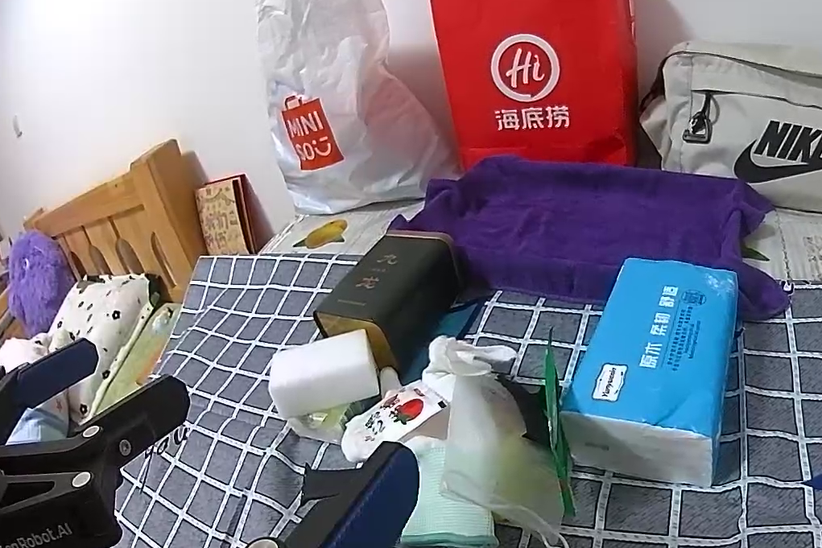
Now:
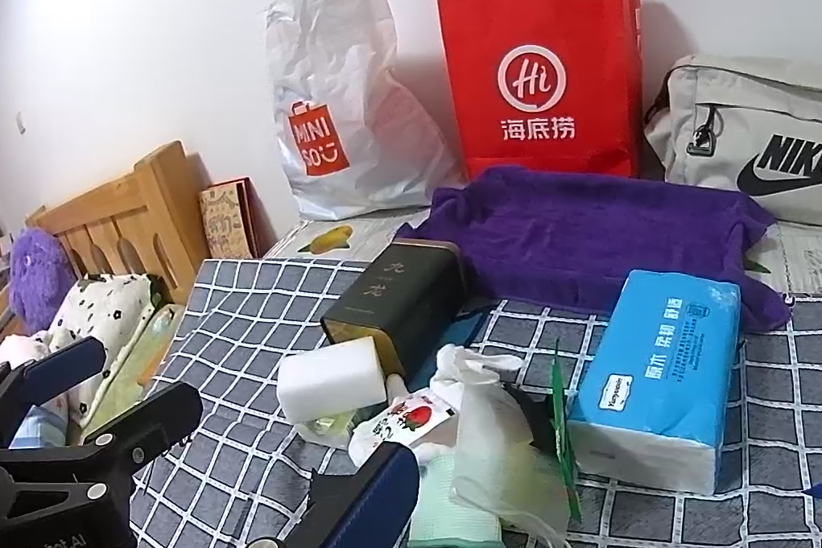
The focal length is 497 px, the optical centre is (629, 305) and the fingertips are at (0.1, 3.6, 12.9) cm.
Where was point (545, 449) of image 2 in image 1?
[538, 441]
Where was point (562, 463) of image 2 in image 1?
[556, 455]
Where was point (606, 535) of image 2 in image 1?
[601, 529]
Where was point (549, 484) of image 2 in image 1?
[543, 476]
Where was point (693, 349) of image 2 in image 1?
[689, 337]
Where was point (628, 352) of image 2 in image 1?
[623, 342]
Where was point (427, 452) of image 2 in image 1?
[419, 445]
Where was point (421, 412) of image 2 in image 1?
[413, 405]
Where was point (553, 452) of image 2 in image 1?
[547, 444]
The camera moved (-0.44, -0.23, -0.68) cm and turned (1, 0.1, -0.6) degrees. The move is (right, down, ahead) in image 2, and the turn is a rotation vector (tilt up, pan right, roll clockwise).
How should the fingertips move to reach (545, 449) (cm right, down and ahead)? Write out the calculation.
Same point in image 1: (538, 441)
Lens distortion: small
Without the rotation = (538, 441) rotated by (-1, -0.1, 0.6) degrees = (535, 449)
Shift in x = 535 − 545 = -10 px
Pixels from centre = 535 − 629 = -94 px
Depth = (focal length × move right − pixels from centre × move ahead) ÷ shift = (497 × (-0.44) − (-94) × (-0.68)) ÷ (-10) = (-218.68 − 63.92) ÷ (-10) = -282.6 ÷ (-10) = 28.3 cm
Right of the camera ≈ -5.0 cm
Down from the camera ≈ 8.5 cm
From the fingertips = (right, down, depth) − fingertips = (-5.0, 8.5, 28.3) − (0.1, 3.6, 12.9) = (-5.1, 4.9, 15.4) cm
Would closing now pinch that exact spot? no
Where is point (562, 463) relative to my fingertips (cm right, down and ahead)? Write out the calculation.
Same point in image 1: (556, 455)
Lens distortion: small
Without the rotation = (556, 455) rotated by (-1, -0.1, 0.6) degrees = (553, 464)
Shift in x = 553 − 562 = -9 px, too small to triangulate
Depth by eye ≈ 26.5 cm
Right of the camera ≈ -3.7 cm
Down from the camera ≈ 8.8 cm
From the fingertips = (right, down, depth) − fingertips = (-3.7, 8.8, 26.5) − (0.1, 3.6, 12.9) = (-3.8, 5.2, 13.6) cm
Would closing now pinch that exact spot? no
